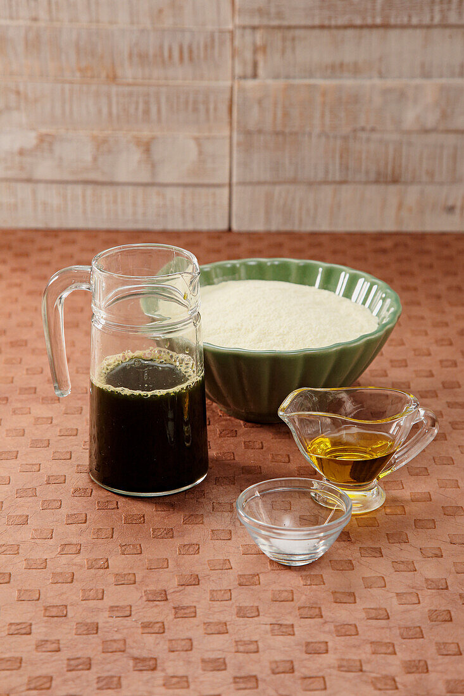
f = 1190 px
- Okay, and how long is the glass pitcher near column 138, row 367?
a: 0.210 m b: 0.123 m c: 0.357 m
- a: 0.210 m
- Grasp planning: width of the glass pitcher near column 138, row 367?
a: 0.127 m b: 0.038 m c: 0.070 m d: 0.231 m
- a: 0.127 m
- I want to know how far the green ceramic bowl near column 293, row 368 is from the camera.
a: 1.744 m b: 1.050 m
- b: 1.050 m
- Give your best guess for how wide the small glass bowl near column 294, row 517 is.
a: 0.058 m b: 0.090 m
- b: 0.090 m
- Measure the width of the dark liquid in pitcher near column 147, row 426 from the image.
a: 0.046 m b: 0.096 m
- b: 0.096 m
- Order the white flour and the small glass bowl near column 294, row 517 by distance to the camera: which is closest?
a: the small glass bowl b: the white flour
- a: the small glass bowl
- camera to the dark liquid in pitcher near column 147, row 426 distance pls
a: 0.297 m b: 0.979 m c: 1.777 m d: 0.539 m
- b: 0.979 m
